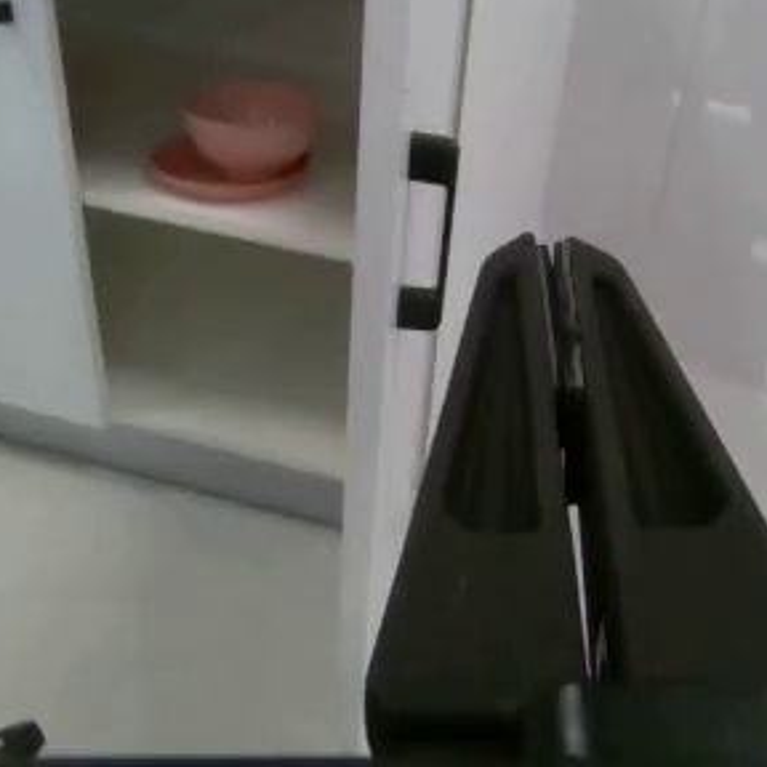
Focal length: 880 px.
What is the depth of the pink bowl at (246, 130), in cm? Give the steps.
Actual size ~ 13.2 cm
Endpoints: (185, 130), (312, 130)
Apparent size = 312 - 185 = 127 px
Depth = focal length * actual size / apparent size = 880 * 13.2 / 127 = 91.5 cm
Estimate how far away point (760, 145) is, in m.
1.340
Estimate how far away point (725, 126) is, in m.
1.337
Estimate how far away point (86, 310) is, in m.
0.948
